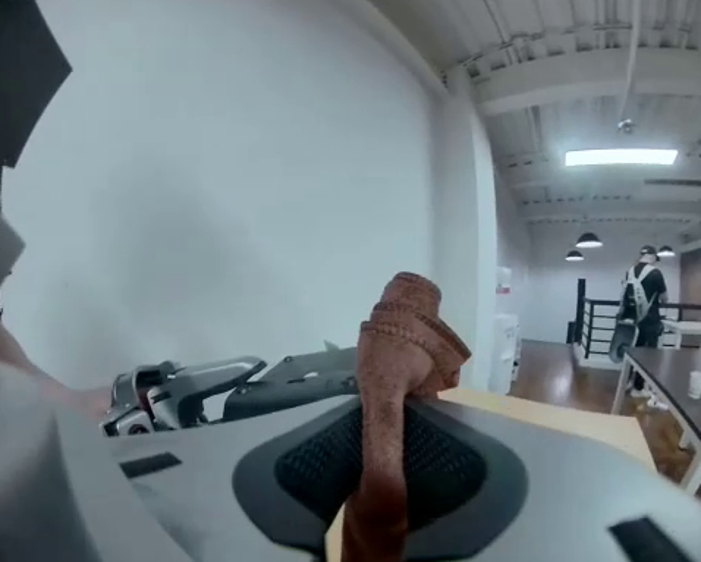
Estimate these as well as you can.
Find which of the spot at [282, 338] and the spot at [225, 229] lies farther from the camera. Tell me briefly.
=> Looks like the spot at [282, 338].
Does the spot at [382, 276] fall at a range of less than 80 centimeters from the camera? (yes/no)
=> no
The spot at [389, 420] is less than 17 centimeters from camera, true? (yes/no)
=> yes
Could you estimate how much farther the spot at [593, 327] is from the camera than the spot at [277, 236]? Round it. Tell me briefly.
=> 126 centimeters more distance.
